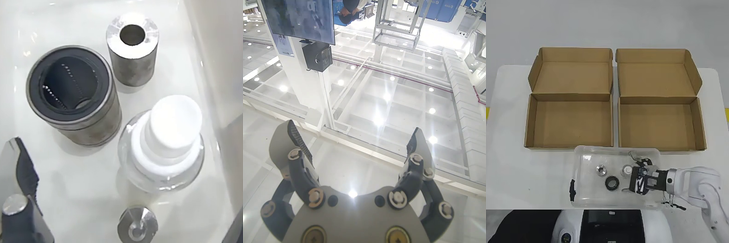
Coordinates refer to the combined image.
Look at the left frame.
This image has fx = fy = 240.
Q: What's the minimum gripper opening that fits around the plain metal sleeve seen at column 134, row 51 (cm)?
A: 3.5
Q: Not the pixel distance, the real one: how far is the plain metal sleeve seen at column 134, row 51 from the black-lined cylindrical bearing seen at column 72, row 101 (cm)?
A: 6.7
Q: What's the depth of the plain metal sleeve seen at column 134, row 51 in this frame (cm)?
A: 16.9
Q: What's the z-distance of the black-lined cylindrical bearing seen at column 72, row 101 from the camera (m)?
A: 0.195
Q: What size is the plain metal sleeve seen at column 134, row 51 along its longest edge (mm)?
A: 58
